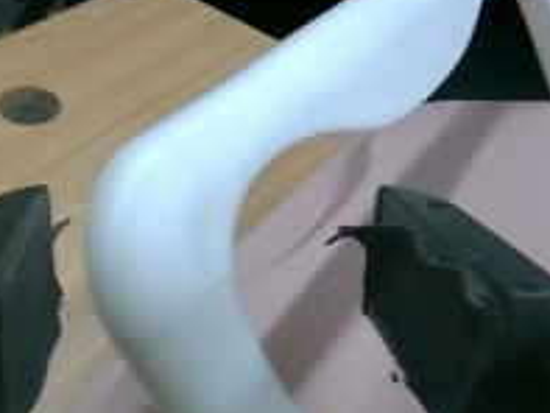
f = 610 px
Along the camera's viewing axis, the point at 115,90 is 49 centimeters out.
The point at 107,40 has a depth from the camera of 54 centimeters.
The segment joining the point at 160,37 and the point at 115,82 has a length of 9 centimeters.
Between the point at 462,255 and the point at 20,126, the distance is 41 centimeters.
